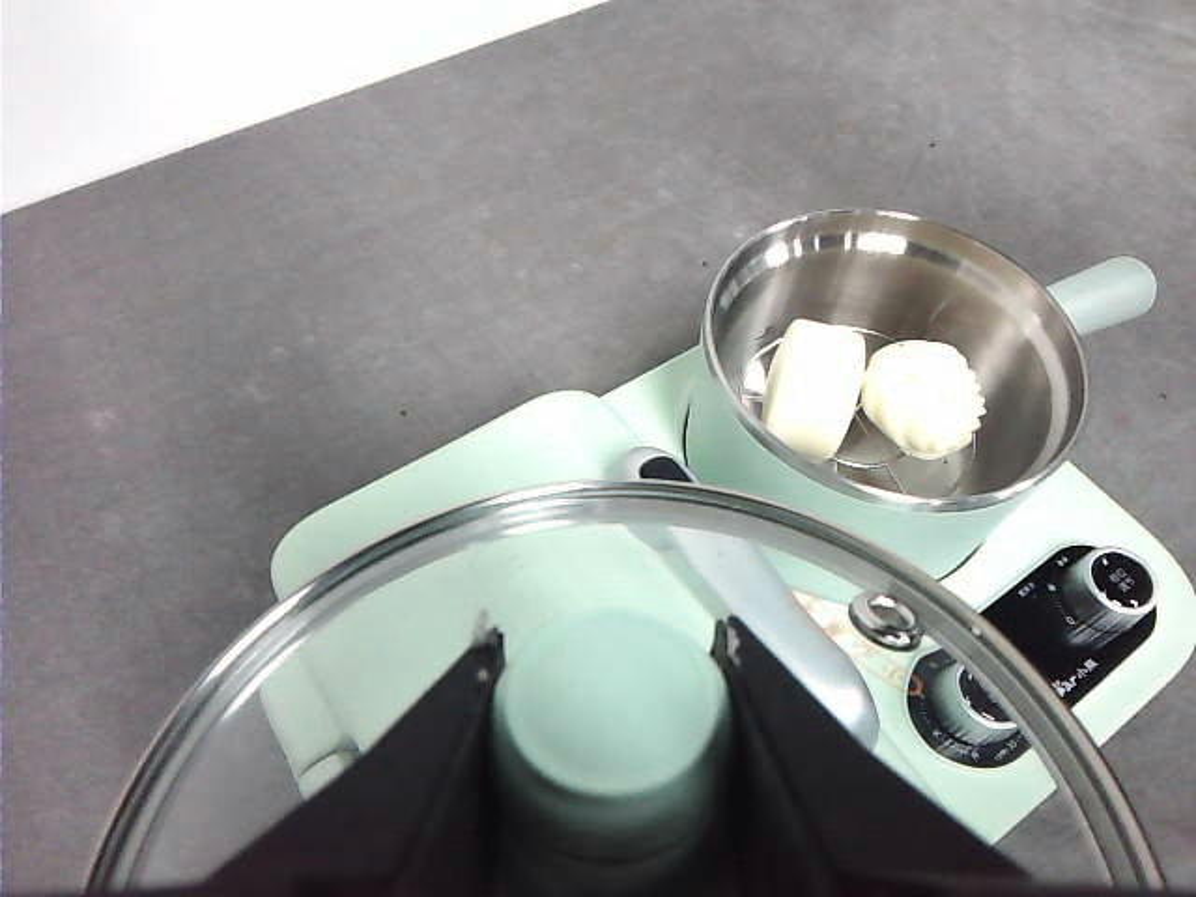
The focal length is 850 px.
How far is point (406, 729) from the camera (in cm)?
9.3
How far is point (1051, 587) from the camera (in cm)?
38.5
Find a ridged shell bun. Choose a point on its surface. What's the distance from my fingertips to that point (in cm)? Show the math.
Where the fingertips would meet: at (618, 653), depth ≈ 12.3 cm
Ridged shell bun: at (922, 397), depth ≈ 36.4 cm
Forward = object depth − fingertip depth = 36.4 − 12.3 = 24.1 cm
Right of the fingertips ≈ 13.1 cm
Down from the fingertips ≈ -5.2 cm
Distance = √(forward² + right² + down²) = √(24.1² + 13.1² + (-5.2)²) = 27.9 cm
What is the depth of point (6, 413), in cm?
47.8
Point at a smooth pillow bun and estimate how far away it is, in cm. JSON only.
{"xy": [811, 385], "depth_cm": 36.5}
